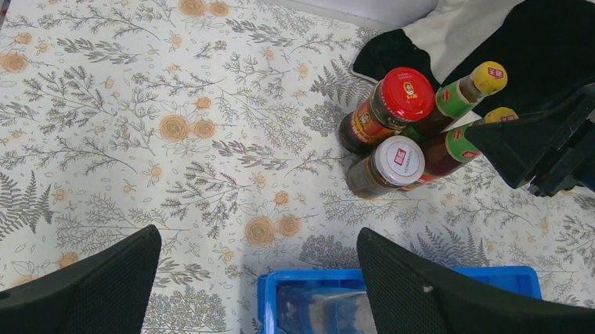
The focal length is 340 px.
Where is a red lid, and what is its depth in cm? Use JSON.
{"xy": [407, 91], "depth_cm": 38.0}
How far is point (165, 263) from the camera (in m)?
0.416
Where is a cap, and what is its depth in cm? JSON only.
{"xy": [398, 155], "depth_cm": 40.5}
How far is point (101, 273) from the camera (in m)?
0.094
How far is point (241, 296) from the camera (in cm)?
42.4
